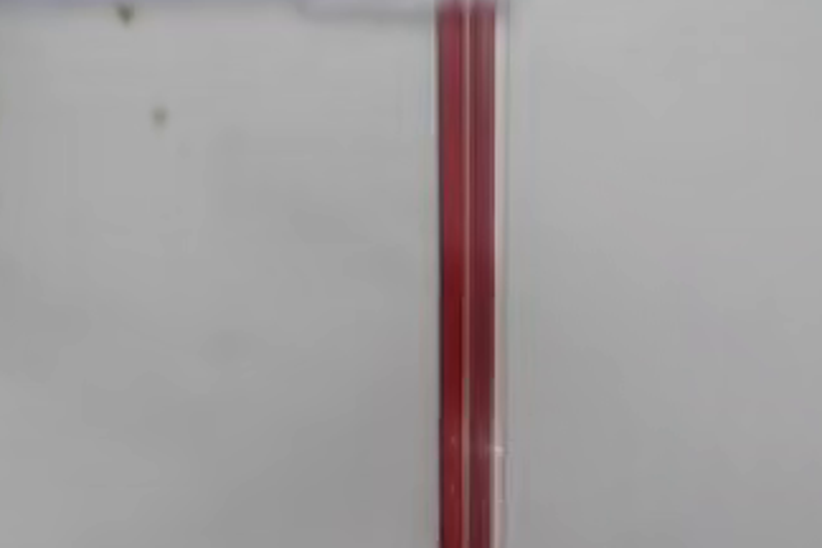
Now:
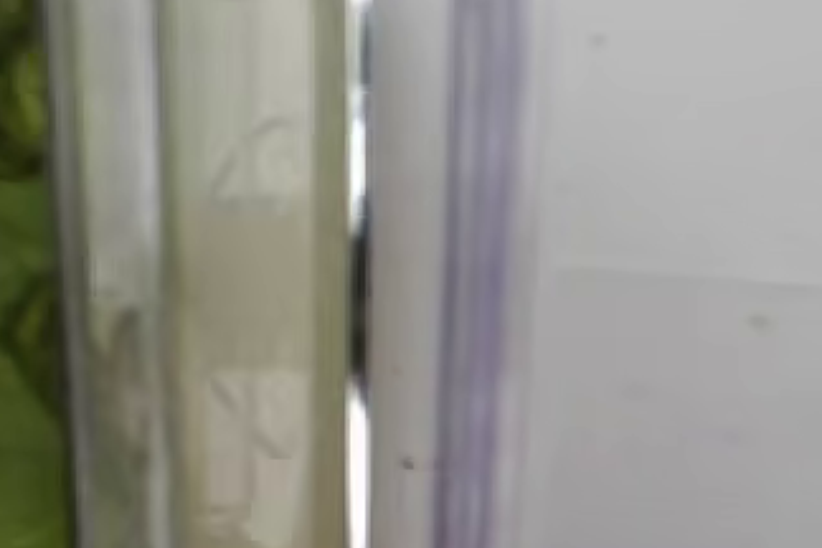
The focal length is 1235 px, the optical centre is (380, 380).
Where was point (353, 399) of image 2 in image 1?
out of view
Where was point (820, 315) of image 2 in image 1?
out of view
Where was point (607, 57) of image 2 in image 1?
out of view
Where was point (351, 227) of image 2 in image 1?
out of view
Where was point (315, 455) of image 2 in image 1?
out of view
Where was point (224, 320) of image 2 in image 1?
out of view
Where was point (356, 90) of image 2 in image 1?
out of view
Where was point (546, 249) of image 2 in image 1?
out of view
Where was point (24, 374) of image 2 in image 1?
out of view
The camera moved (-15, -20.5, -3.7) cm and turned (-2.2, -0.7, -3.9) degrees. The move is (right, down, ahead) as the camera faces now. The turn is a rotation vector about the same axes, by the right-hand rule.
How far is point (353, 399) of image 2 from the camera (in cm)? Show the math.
Same point in image 1: out of view, so can't triangulate
Depth ≈ 22.0 cm
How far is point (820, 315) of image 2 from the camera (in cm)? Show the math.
Same point in image 1: out of view, so can't triangulate
Depth ≈ 21.4 cm
